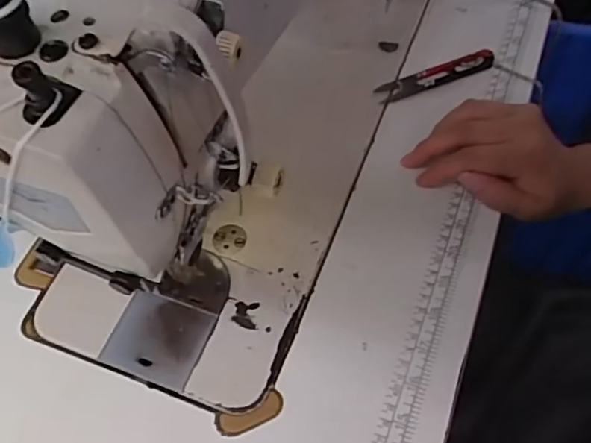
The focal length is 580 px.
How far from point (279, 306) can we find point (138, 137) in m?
0.199

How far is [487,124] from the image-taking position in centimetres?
43.0

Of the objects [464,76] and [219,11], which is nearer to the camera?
[219,11]

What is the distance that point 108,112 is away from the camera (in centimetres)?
22.1

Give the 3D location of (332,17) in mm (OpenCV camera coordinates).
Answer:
(33, -183, 518)

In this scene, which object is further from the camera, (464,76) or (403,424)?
(464,76)

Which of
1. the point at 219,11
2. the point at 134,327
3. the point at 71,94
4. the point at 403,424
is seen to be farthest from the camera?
the point at 134,327

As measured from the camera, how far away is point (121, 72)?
22.4cm

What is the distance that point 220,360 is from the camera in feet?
1.269

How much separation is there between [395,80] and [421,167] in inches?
4.12

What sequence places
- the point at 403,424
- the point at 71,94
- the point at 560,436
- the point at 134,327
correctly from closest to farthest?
the point at 71,94
the point at 403,424
the point at 134,327
the point at 560,436

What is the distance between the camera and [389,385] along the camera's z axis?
37.4 cm

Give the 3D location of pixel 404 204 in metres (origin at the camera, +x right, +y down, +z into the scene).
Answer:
(0.085, -0.013, 0.447)

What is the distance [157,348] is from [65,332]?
2.68 inches

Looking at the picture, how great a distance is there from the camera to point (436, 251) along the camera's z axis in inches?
16.60

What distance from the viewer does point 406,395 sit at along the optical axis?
1.210 feet

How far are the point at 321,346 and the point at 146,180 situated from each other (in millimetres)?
190

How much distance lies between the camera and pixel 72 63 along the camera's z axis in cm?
22.3

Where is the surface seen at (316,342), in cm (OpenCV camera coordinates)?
(1.4, 8.2, 39.0)

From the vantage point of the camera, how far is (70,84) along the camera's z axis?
22.0cm

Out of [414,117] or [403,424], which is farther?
[414,117]

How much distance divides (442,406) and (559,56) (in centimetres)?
45.1

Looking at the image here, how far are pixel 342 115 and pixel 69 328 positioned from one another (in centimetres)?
28.0
